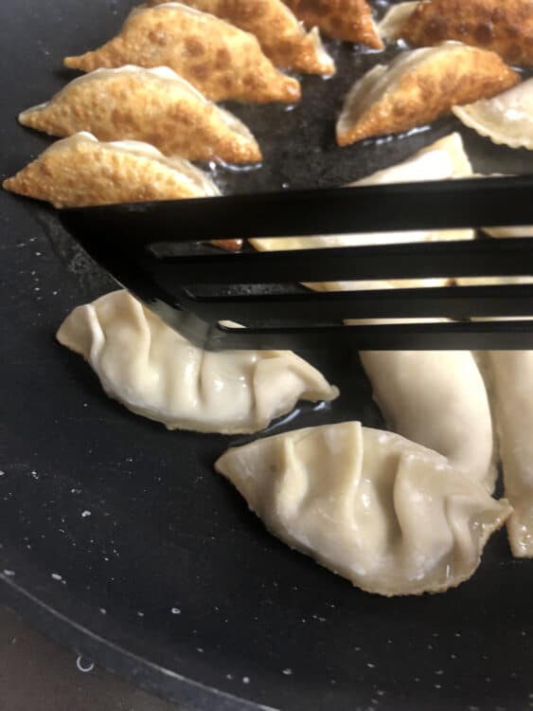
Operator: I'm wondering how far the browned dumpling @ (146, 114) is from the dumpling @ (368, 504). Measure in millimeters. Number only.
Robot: 153
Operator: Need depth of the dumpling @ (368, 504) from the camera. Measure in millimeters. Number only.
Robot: 314
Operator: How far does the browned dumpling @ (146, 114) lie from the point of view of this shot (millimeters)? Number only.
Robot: 370
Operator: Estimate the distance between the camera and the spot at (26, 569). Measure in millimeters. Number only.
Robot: 283
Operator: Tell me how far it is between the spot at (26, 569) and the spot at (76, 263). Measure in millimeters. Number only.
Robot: 114
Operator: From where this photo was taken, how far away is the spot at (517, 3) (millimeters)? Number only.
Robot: 403
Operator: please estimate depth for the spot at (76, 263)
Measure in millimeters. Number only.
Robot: 359
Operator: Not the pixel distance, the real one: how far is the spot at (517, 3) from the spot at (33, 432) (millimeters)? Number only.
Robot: 235
